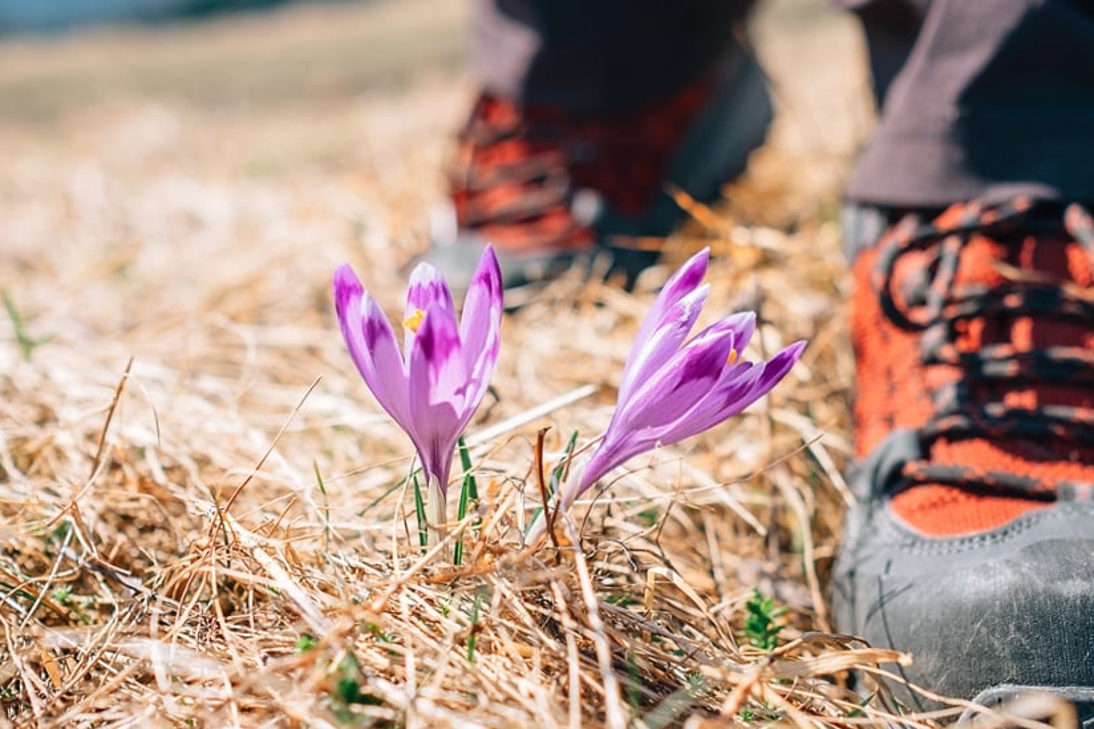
Depth-wise, of the purple crocus flower @ (426, 356) and the hiking boot @ (1077, 490), the nearer is the purple crocus flower.
Between the flower cluster @ (470, 345) and the spot at pixel (973, 106), the one that lies farther from the camera is the spot at pixel (973, 106).
The mesh boot upper @ (1050, 368) lies at a distance from the flower cluster @ (470, 345) of about 6.4 in.
In this image, the depth of the mesh boot upper @ (1050, 368) is roughly 16.9 in.
Seen from the camera, the spot at pixel (972, 372) lies at a depth of 17.0 in.
The distance from the camera to the spot at pixel (675, 667) is 13.9 in.
Straight-line distance, the hiking boot @ (1077, 490) to the purple crocus flower @ (426, 356): 6.4 in.
